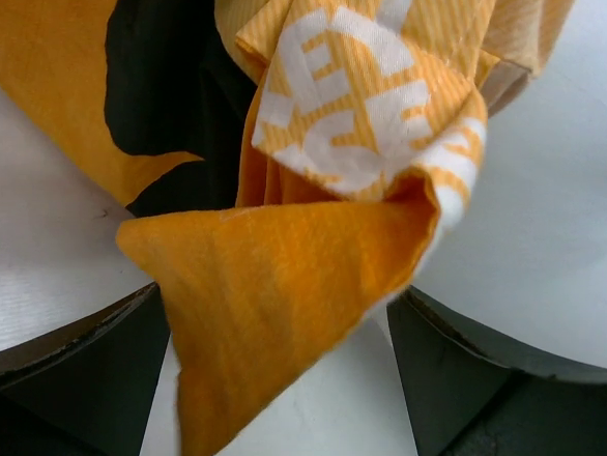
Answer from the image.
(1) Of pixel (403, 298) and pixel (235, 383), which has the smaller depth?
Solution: pixel (235, 383)
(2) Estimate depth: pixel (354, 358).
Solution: 0.407 m
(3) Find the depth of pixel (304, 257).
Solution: 0.097 m
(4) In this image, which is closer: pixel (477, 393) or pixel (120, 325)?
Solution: pixel (477, 393)
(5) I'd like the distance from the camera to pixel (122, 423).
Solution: 0.104 m
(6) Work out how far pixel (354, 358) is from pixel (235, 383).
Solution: 0.316 m
